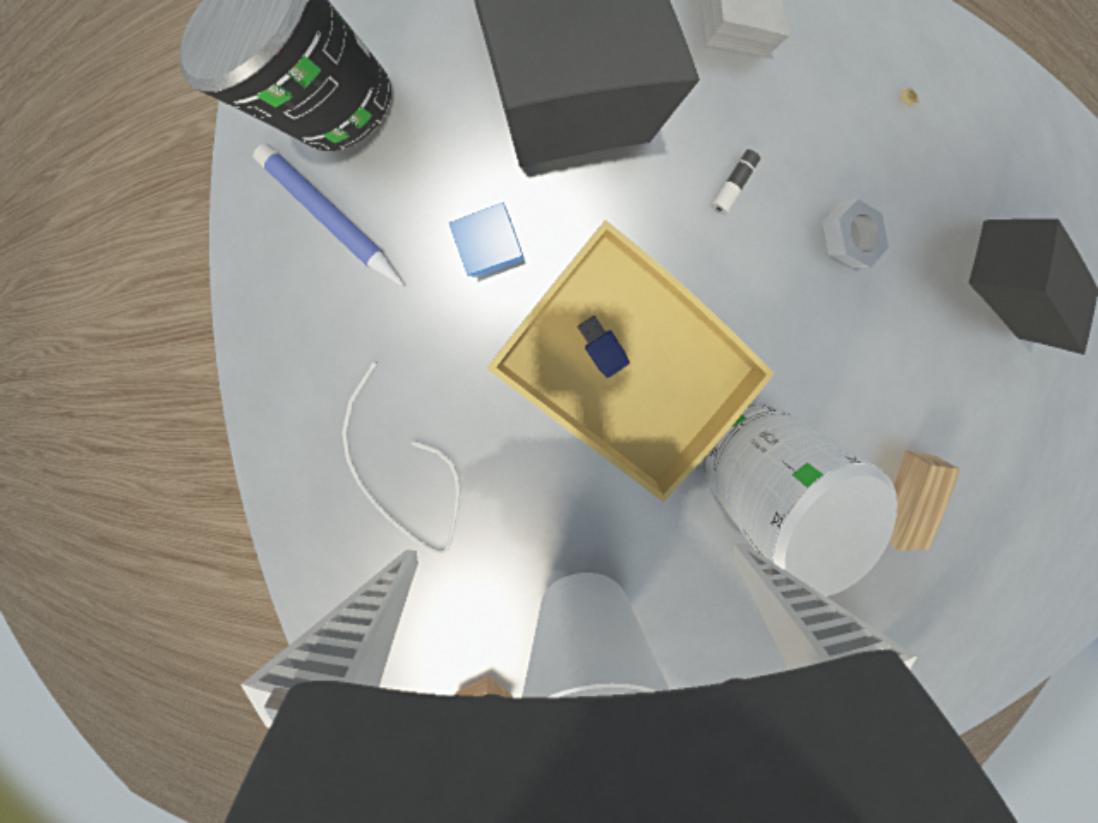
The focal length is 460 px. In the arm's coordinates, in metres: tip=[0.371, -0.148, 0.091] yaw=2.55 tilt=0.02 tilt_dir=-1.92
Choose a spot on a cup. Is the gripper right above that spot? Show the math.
Cup: at (589, 643)
Where the gripper would land: (561, 418)
Gap right in the image ≈ 0.015 m
Gap up in the image ≈ -0.110 m
Image right, in the arm's axes = (cos(yaw), sin(yaw)) = (cos(2.55), sin(2.55)) = (-0.830, 0.558)
Image up, in the arm's axes = (-sin(yaw), cos(yaw)) = (-0.558, -0.830)
Move = gap right × image right + gap up × image up = 0.015 × (-0.830, 0.558) + (-0.110) × (-0.558, -0.830) = (0.049, 0.100) m
Goal = tip + move = (0.371, -0.148) + (0.049, 0.100) = (0.420, -0.048) m
Length of the move = √(0.049² + 0.100²) = 0.111 m
Lined up (within 0.02 m)? 0.111 ≥ 0.02, so no
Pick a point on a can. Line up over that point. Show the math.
Can: at (802, 498)
Where the gripper would land: (561, 418)
Gap right in the image ≈ 0.102 m
Gap up in the image ≈ -0.011 m
Image right, in the arm's axes = (cos(yaw), sin(yaw)) = (cos(2.55), sin(2.55)) = (-0.830, 0.558)
Image up, in the arm's axes = (-sin(yaw), cos(yaw)) = (-0.558, -0.830)
Move = gap right × image right + gap up × image up = 0.102 × (-0.830, 0.558) + (-0.011) × (-0.558, -0.830) = (-0.079, 0.066) m
Goal = tip + move = (0.371, -0.148) + (-0.079, 0.066) = (0.292, -0.082) m
Length of the move = √((-0.079)² + 0.066²) = 0.103 m
Lined up before the move (within 0.02 m)? 0.103 ≥ 0.02, so no
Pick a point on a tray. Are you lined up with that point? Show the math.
Tray: at (661, 378)
Where the gripper would land: (561, 418)
Gap right in the image ≈ 0.060 m
Gap up in the image ≈ 0.019 m
Image right, in the arm's axes = (cos(yaw), sin(yaw)) = (cos(2.55), sin(2.55)) = (-0.830, 0.558)
Image up, in the arm's axes = (-sin(yaw), cos(yaw)) = (-0.558, -0.830)
Move = gap right × image right + gap up × image up = 0.060 × (-0.830, 0.558) + 0.019 × (-0.558, -0.830) = (-0.060, 0.018) m
Goal = tip + move = (0.371, -0.148) + (-0.060, 0.018) = (0.311, -0.130) m
Length of the move = √((-0.060)² + 0.018²) = 0.063 m
Lined up (within 0.02 m)? 0.063 ≥ 0.02, so no
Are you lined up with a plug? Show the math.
Plug: at (603, 347)
Where the gripper would land: (561, 418)
Gap right in the image ≈ 0.023 m
Gap up in the image ≈ 0.037 m
Image right, in the arm's axes = (cos(yaw), sin(yaw)) = (cos(2.55), sin(2.55)) = (-0.830, 0.558)
Image up, in the arm's axes = (-sin(yaw), cos(yaw)) = (-0.558, -0.830)
Move = gap right × image right + gap up × image up = 0.023 × (-0.830, 0.558) + 0.037 × (-0.558, -0.830) = (-0.040, -0.018) m
Goal = tip + move = (0.371, -0.148) + (-0.040, -0.018) = (0.331, -0.166) m
Length of the move = √((-0.040)² + (-0.018)²) = 0.044 m
Lined up (within 0.02 m)? 0.044 ≥ 0.02, so no
